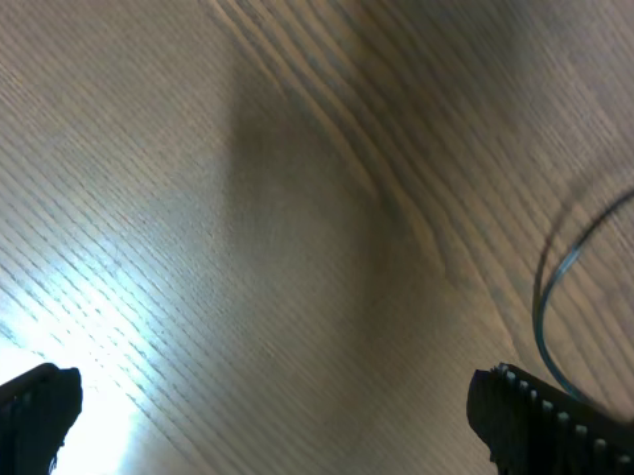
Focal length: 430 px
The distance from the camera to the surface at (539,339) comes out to 11.2 in.
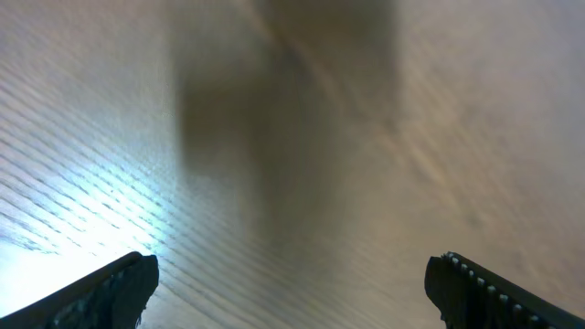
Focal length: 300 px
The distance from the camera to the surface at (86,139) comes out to 6.8 in.
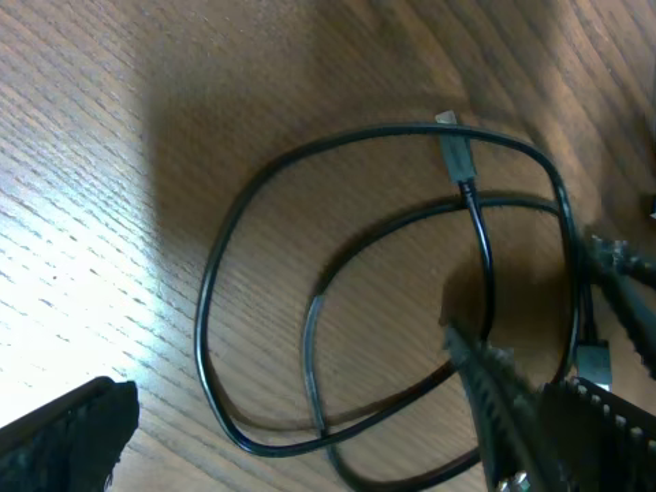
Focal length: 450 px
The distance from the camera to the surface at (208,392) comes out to 6.9 in.
